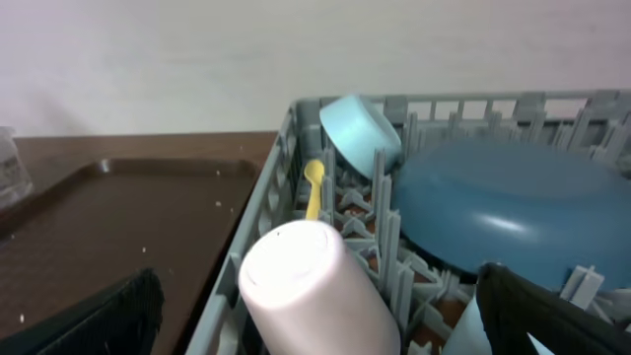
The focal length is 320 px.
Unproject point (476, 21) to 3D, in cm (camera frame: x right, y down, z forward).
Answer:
(26.2, -24.7, 50.5)

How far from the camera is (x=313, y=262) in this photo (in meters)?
0.150

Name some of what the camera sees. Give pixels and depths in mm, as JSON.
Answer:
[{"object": "grey rack", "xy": [276, 169], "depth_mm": 314}, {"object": "large dark brown serving tray", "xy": [108, 213], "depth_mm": 416}, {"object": "light blue cup", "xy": [360, 133], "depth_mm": 351}]

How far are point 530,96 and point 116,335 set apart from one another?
52.7cm

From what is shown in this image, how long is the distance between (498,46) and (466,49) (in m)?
0.050

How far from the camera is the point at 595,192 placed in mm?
220

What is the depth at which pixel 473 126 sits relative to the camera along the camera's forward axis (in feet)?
1.515

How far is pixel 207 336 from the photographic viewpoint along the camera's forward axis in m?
0.156

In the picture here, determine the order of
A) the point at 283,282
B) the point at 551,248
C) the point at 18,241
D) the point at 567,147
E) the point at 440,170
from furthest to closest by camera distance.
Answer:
the point at 567,147
the point at 18,241
the point at 440,170
the point at 551,248
the point at 283,282

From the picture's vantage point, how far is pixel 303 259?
153mm

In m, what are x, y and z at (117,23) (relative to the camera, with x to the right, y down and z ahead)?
(-0.335, -0.263, 0.545)

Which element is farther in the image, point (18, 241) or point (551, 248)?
point (18, 241)

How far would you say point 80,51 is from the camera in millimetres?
575

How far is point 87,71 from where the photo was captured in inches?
23.32

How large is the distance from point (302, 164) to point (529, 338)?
407 mm

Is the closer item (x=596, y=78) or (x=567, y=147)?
(x=567, y=147)

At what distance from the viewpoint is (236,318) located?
0.639 ft

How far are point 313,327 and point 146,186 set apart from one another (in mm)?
413
